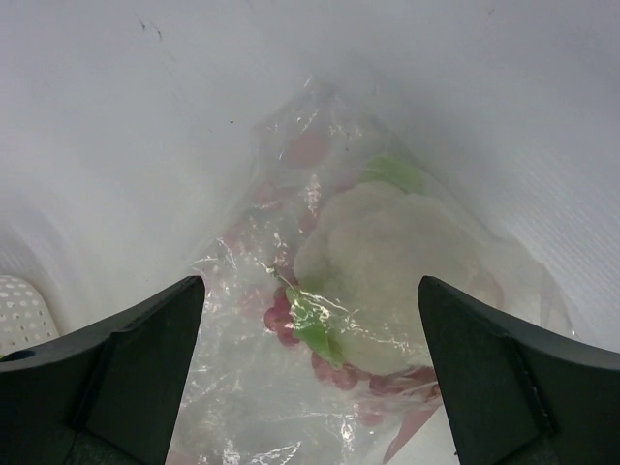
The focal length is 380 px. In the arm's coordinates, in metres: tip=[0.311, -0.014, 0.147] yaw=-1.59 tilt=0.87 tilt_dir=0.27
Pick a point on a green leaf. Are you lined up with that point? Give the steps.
Green leaf: at (386, 169)
Spot straight below the gripper: (372, 253)
Gap right in the image ≈ 0.010 m
Gap up in the image ≈ 0.060 m
Image right, in the arm's axes = (cos(yaw), sin(yaw)) = (cos(-1.59), sin(-1.59)) = (-0.019, -1.000)
Image up, in the arm's axes = (-sin(yaw), cos(yaw)) = (1.000, -0.019)
Move = gap right × image right + gap up × image up = 0.010 × (-0.019, -1.000) + 0.060 × (1.000, -0.019) = (0.060, -0.011) m
Target = tip + move = (0.311, -0.014) + (0.060, -0.011) = (0.371, -0.025) m
Length of the move = √(0.060² + (-0.011)²) = 0.061 m
Lined up (within 0.02 m)? 0.061 ≥ 0.02, so no
